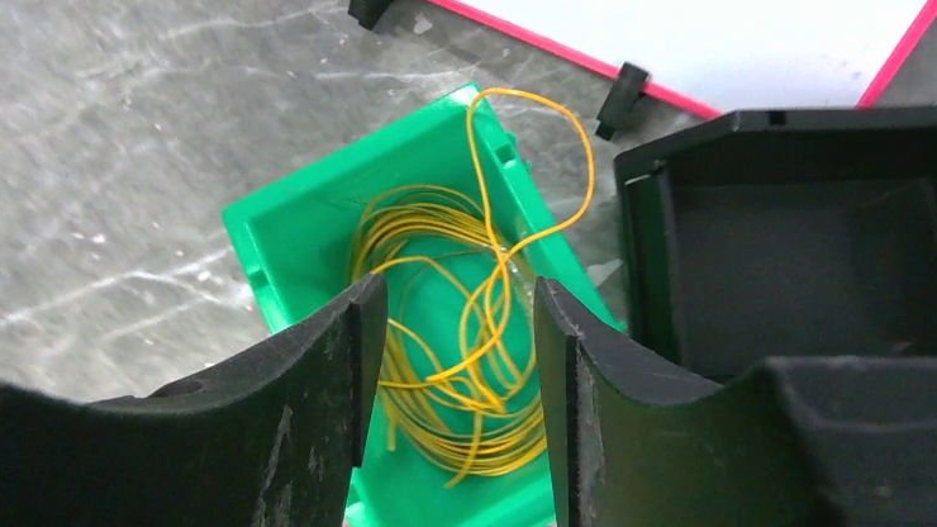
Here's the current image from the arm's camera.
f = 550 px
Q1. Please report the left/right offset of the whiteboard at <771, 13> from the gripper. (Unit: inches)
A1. 5.2 inches to the right, more or less.

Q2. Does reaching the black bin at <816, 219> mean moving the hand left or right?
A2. Should be right.

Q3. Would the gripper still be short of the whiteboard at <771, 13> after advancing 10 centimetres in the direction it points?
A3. yes

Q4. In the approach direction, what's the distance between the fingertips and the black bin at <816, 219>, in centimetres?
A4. Still 10.5 centimetres.

